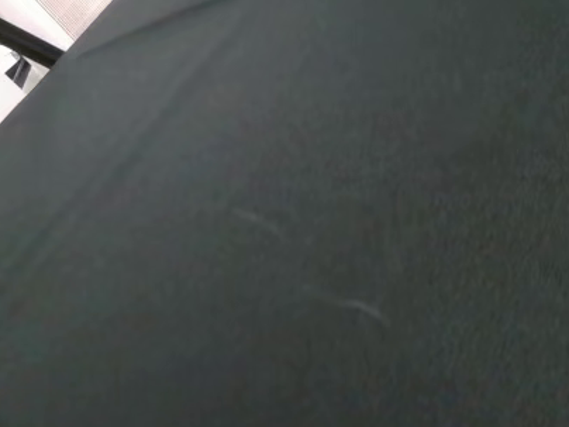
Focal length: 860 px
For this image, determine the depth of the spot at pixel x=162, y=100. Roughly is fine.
51 centimeters
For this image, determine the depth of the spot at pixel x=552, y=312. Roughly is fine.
22 centimeters
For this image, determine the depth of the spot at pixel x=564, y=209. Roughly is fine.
24 centimeters
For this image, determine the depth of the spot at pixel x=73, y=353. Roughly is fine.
36 centimeters
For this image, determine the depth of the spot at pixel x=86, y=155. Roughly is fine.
52 centimeters
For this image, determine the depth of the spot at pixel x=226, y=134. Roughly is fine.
42 centimeters
